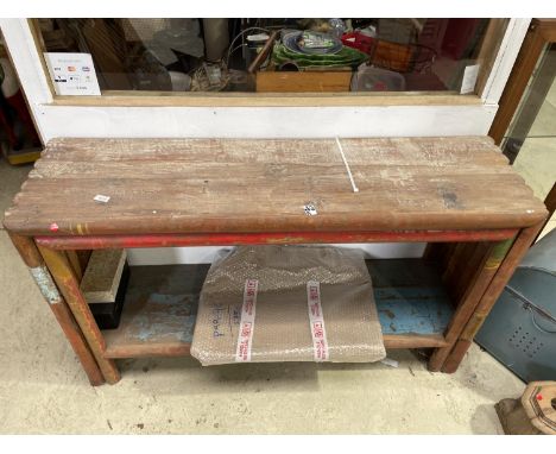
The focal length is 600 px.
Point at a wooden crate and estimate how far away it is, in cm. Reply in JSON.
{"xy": [303, 81], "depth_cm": 197.9}
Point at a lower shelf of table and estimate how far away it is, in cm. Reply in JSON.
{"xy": [182, 288], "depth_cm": 225.9}
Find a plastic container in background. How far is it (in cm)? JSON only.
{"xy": [377, 80], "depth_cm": 206.3}
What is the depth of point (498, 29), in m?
1.857
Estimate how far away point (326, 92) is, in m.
1.993
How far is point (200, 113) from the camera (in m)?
1.922
